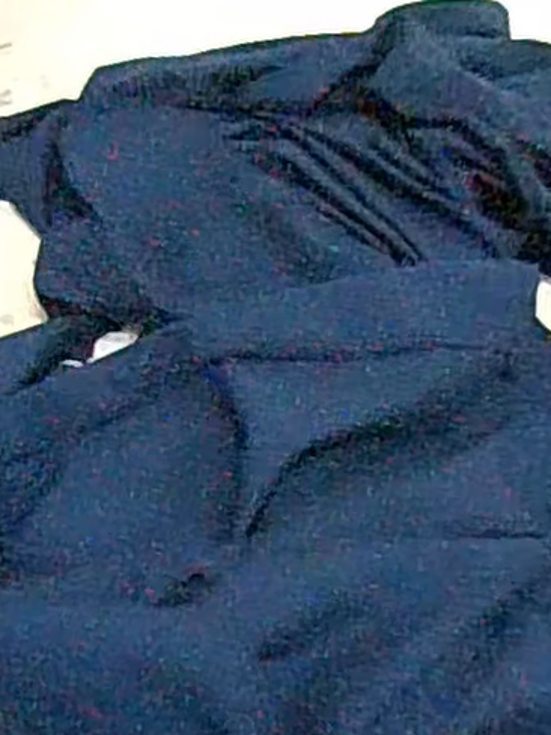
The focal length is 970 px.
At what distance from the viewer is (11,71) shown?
0.75 m

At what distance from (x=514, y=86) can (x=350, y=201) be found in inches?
5.32

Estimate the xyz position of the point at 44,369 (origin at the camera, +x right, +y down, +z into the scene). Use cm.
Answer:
(-12.9, 0.1, 52.6)

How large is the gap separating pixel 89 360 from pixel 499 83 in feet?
1.06

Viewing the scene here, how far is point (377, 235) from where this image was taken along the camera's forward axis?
0.59 meters

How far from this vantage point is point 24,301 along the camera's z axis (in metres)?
0.59

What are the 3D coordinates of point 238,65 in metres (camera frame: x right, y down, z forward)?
(-0.028, -0.207, 0.681)

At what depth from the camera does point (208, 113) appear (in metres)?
0.65

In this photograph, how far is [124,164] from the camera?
0.62 metres

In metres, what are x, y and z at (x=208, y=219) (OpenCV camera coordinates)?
(-0.043, -0.091, 0.599)

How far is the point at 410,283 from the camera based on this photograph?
1.861 ft

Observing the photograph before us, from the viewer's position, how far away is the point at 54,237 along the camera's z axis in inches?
23.15

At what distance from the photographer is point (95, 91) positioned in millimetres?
673

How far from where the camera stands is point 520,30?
33.73 inches
